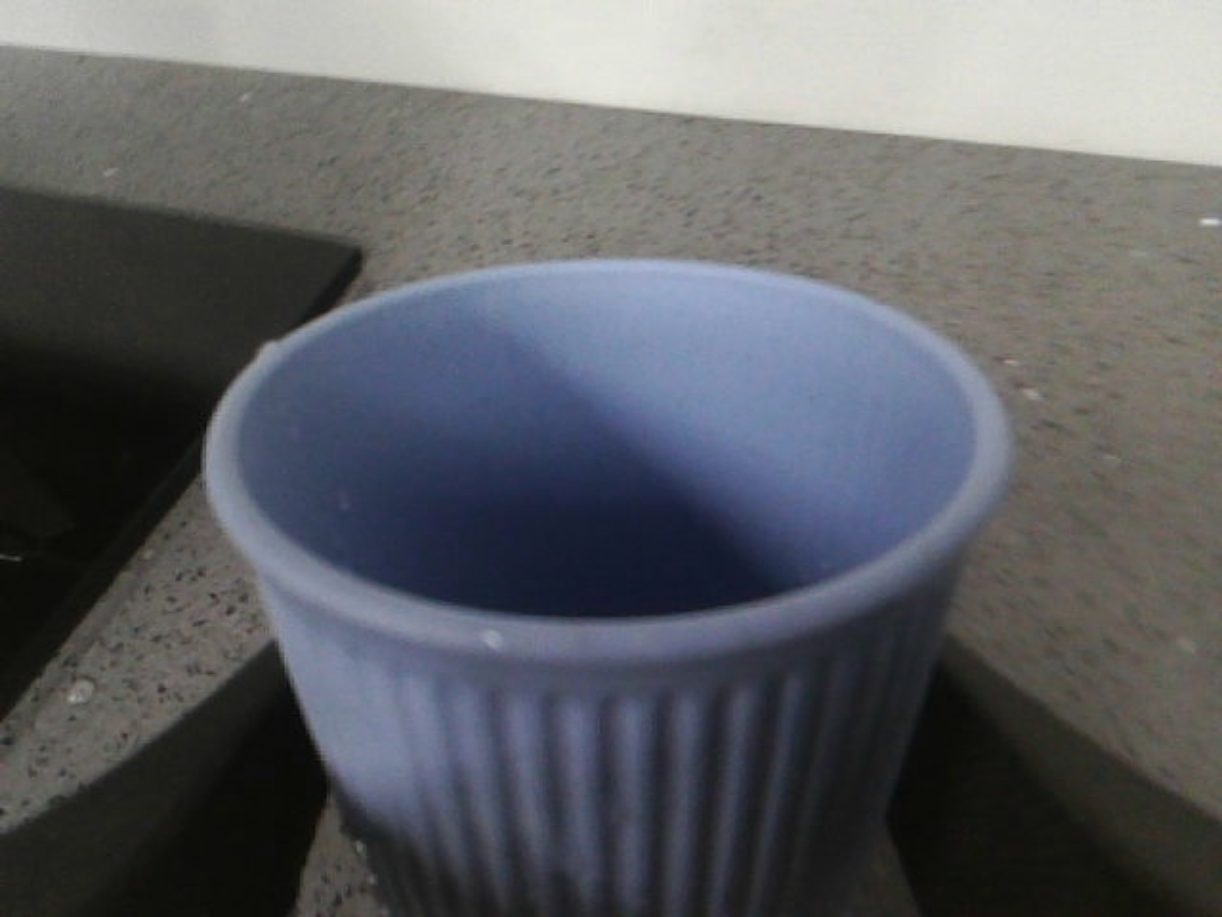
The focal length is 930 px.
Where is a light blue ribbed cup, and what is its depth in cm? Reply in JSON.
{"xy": [604, 535], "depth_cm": 14.5}
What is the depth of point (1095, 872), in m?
0.07
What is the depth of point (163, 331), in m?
0.28
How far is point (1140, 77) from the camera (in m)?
0.29
